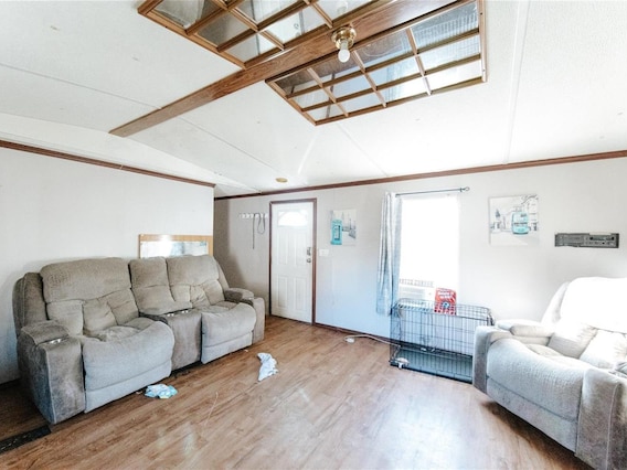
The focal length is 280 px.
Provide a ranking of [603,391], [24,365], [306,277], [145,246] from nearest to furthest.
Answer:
1. [603,391]
2. [24,365]
3. [145,246]
4. [306,277]

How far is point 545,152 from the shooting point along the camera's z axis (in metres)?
2.73

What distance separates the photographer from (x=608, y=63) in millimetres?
1540

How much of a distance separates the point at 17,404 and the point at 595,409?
4.11 m

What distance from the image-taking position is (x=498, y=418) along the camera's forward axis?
2.16 metres

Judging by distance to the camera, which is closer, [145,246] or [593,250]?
[593,250]

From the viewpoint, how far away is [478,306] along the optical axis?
323cm

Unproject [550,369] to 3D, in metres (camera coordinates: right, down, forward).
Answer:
(1.57, 0.89, 1.87)

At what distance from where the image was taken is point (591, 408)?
64.1 inches

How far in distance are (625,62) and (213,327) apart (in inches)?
143

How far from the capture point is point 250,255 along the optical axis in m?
5.12

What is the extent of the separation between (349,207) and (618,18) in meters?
2.98

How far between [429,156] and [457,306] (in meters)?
1.78

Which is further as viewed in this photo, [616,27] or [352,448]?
[352,448]

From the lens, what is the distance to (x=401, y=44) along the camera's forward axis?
166 cm

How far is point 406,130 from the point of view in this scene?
2454 millimetres

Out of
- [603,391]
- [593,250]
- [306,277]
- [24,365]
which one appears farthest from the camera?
[306,277]

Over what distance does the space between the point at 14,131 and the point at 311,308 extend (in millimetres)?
3914

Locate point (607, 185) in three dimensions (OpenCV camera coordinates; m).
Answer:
(2.78, -0.47, 2.68)

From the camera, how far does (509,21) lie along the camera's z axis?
1343 millimetres

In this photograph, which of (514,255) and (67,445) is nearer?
(67,445)

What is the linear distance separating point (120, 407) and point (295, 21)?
9.98 ft

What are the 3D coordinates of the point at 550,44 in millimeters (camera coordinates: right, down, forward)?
(1205, -972, 1439)
